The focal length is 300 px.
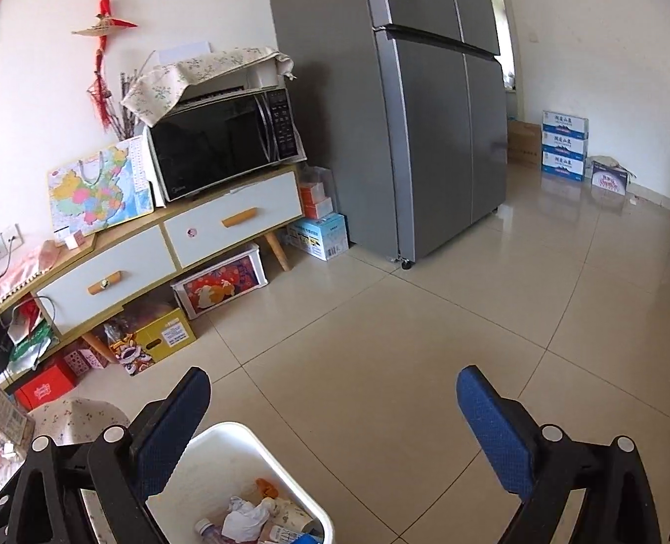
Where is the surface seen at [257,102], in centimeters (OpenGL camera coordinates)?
(-23.4, 51.8, -80.7)

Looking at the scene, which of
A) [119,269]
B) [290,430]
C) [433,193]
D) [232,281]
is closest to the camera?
[290,430]

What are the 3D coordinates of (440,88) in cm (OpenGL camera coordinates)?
(34.6, 61.3, -83.3)

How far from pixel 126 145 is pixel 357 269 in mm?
969

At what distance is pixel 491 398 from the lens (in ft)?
0.260

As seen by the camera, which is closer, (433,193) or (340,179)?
(433,193)

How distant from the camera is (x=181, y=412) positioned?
79mm

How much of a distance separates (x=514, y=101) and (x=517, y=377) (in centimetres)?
281.3

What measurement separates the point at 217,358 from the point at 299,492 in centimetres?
65.2

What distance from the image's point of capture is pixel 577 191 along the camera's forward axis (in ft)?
5.358

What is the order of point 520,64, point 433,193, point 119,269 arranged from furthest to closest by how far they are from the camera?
point 520,64 > point 433,193 > point 119,269

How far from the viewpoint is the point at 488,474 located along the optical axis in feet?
1.426

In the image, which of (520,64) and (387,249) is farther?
(520,64)

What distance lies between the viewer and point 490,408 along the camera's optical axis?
77 mm

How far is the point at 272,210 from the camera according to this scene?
103.2 centimetres

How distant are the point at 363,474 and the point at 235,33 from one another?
4.977 feet

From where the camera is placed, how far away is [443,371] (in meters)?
0.681

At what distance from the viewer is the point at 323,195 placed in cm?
118.2

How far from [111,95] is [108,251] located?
571mm

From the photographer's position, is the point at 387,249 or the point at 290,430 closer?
the point at 290,430

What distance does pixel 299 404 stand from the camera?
665mm

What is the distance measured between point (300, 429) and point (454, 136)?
1042 mm

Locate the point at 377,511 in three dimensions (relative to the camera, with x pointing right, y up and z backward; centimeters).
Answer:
(7.8, -43.1, -42.1)
